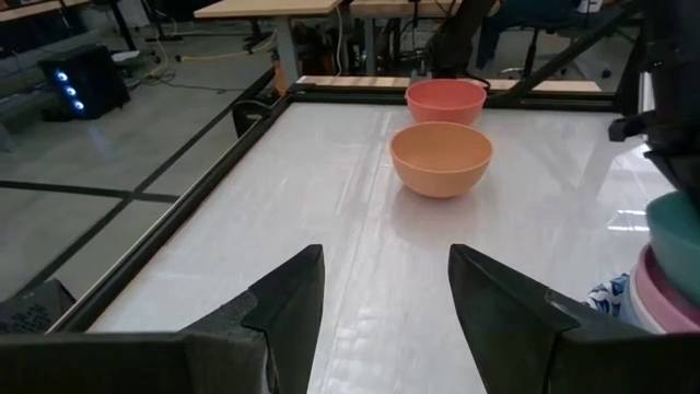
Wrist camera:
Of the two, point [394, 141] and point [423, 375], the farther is point [394, 141].
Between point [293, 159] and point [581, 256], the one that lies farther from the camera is point [293, 159].
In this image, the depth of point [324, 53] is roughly 2.417 m.
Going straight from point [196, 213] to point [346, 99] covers 0.441 m.
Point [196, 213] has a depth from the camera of 0.555 m.
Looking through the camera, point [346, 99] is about 0.830 m away.
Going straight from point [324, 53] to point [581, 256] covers 2.311 m.
